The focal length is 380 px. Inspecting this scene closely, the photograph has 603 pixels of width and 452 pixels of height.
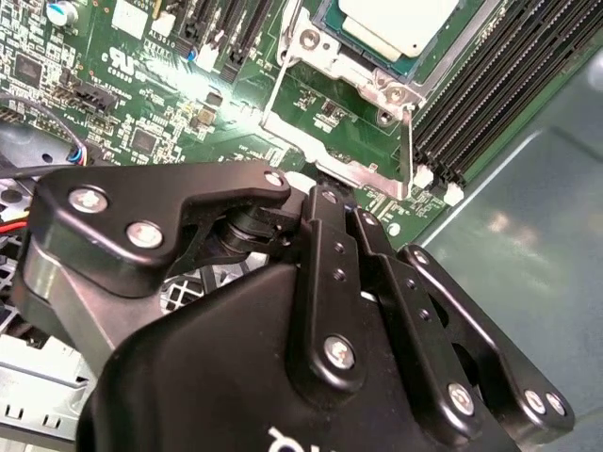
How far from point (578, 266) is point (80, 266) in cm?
15.6

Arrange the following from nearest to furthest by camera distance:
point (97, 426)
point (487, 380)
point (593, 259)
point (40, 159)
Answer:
point (97, 426) → point (487, 380) → point (593, 259) → point (40, 159)

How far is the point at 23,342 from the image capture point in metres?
0.173

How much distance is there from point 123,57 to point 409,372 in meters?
0.175

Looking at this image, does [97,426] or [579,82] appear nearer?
[97,426]

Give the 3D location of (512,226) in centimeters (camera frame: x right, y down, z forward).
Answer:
(9.7, 0.1, 16.9)

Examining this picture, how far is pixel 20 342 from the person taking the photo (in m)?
0.173

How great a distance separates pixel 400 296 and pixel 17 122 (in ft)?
0.675

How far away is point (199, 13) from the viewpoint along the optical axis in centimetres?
15.3

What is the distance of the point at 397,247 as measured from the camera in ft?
0.756

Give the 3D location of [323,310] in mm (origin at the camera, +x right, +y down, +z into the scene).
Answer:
(5, 17, 75)

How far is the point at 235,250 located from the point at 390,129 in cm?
11.4

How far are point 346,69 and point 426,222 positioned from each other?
103 mm

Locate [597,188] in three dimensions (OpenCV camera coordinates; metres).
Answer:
(0.113, -0.014, 0.140)

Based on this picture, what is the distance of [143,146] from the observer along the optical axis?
194mm

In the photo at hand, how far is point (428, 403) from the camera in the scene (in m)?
0.069

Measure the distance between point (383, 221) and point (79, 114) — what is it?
0.563ft

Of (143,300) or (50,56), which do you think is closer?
(143,300)

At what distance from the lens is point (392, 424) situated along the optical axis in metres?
0.067

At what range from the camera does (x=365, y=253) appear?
114 mm

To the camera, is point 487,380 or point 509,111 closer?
point 487,380

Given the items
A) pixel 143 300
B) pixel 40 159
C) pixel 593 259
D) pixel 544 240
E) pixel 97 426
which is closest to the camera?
pixel 97 426

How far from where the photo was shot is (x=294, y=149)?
0.194m
